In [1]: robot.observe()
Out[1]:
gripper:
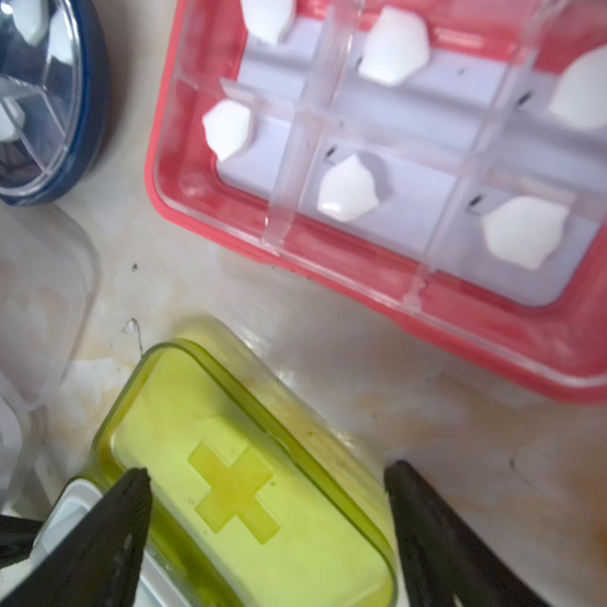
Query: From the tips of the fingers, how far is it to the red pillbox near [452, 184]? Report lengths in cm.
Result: 8.7
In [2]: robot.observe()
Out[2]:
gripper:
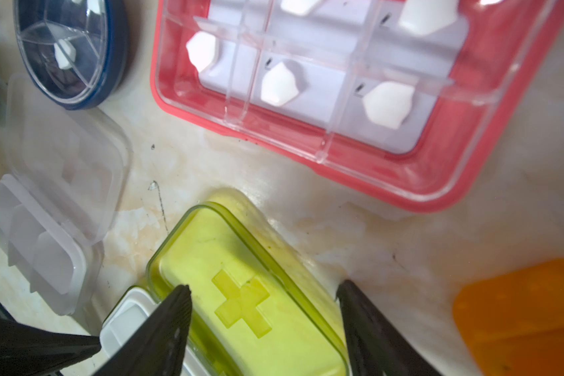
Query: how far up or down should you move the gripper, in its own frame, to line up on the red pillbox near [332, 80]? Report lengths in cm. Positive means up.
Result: 7.9
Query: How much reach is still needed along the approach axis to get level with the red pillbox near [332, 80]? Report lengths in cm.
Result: 2.4
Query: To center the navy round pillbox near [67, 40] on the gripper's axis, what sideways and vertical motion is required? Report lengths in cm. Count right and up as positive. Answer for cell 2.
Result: -10.8, 9.3
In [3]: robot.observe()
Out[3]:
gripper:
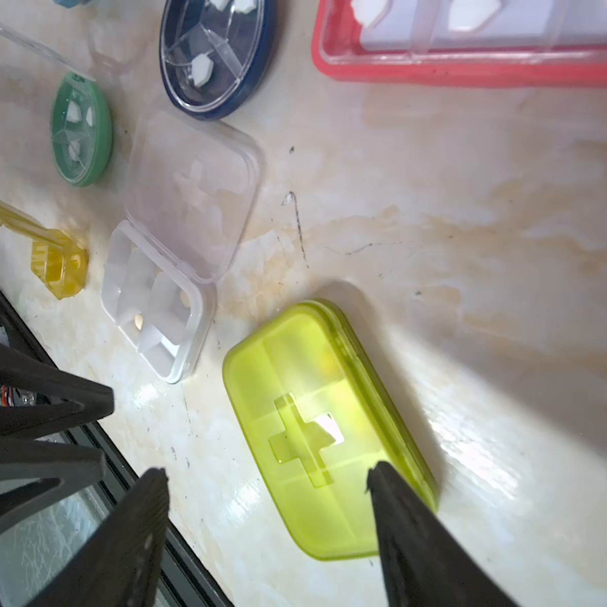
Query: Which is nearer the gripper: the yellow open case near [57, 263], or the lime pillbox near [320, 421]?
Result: lime pillbox
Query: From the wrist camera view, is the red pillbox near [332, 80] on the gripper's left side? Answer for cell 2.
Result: no
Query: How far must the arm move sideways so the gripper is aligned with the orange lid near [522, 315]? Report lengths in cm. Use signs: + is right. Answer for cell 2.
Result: 7.6
